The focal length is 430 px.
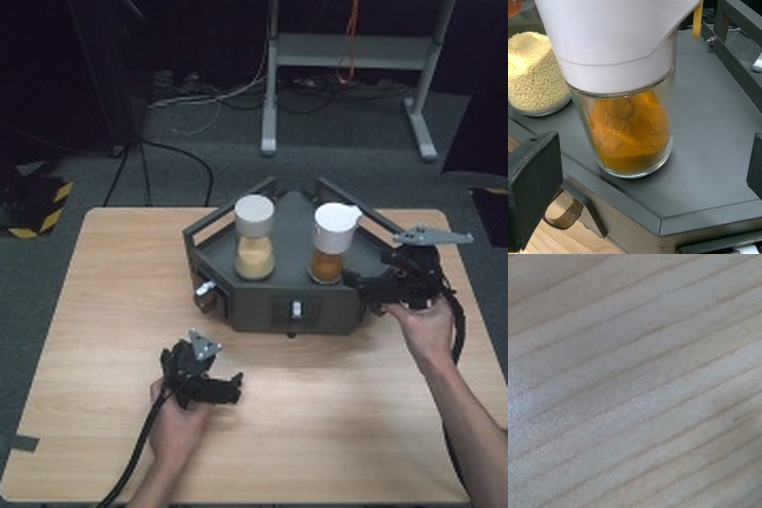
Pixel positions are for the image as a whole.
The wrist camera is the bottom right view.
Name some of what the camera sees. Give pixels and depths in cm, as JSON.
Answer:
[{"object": "worktop", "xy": [567, 370], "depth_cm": 13.8}]

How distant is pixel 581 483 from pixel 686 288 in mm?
81

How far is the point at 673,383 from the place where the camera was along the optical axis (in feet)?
0.470

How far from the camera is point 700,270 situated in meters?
0.166

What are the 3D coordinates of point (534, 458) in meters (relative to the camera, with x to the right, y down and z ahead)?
(-0.030, 0.023, 0.124)

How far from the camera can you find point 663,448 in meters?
0.133

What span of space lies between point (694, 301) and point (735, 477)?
6.2 cm

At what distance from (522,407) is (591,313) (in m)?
0.042

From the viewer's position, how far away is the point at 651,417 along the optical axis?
137 mm

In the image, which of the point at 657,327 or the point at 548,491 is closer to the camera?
the point at 548,491

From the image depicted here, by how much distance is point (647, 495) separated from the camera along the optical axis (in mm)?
126

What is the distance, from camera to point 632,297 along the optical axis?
155mm

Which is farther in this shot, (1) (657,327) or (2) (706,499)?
(1) (657,327)

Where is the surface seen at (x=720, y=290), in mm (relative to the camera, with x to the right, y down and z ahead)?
(30, -33, 164)

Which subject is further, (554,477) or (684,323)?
(684,323)

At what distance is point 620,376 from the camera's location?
14.1 centimetres

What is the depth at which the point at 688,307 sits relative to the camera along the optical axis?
0.158 metres

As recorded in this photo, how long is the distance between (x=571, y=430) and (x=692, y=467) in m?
0.037
